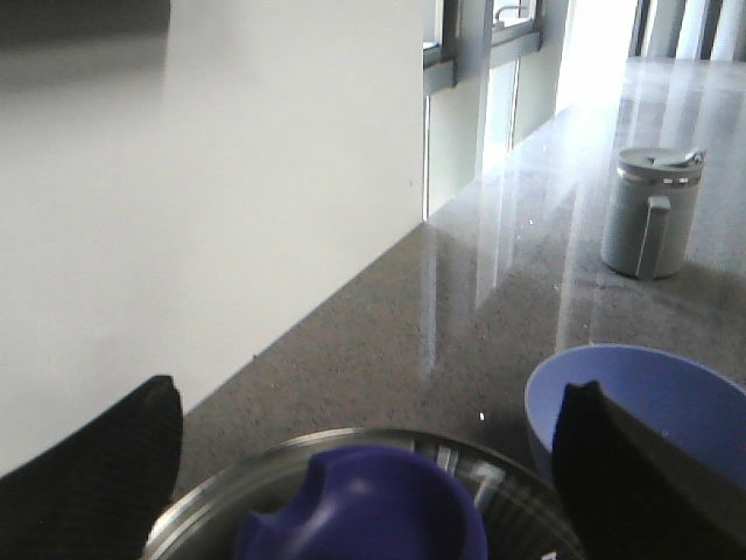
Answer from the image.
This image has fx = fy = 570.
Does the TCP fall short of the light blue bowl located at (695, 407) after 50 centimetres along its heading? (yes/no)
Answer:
no
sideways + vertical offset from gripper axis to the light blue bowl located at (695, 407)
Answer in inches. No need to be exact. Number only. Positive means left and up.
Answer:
-9, -7
